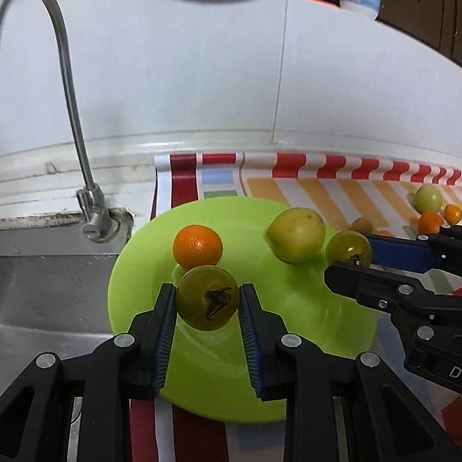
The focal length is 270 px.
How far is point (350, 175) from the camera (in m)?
0.36
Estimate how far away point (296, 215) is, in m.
0.21
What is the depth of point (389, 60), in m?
0.26
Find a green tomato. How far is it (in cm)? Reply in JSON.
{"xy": [347, 244], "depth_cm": 13.3}
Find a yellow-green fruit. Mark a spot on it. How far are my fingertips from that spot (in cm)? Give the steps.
Where the fingertips would meet: at (206, 292), depth ≈ 13.1 cm
Yellow-green fruit: at (295, 235), depth ≈ 20.9 cm
Forward = object depth - fingertip depth = 20.9 - 13.1 = 7.8 cm
Right of the fingertips ≈ 7.2 cm
Down from the fingertips ≈ -2.5 cm
Total distance = √(forward² + right² + down²) = √(7.8² + 7.2² + (-2.5)²) = 10.9 cm
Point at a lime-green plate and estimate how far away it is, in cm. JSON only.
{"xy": [209, 383], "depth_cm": 14.5}
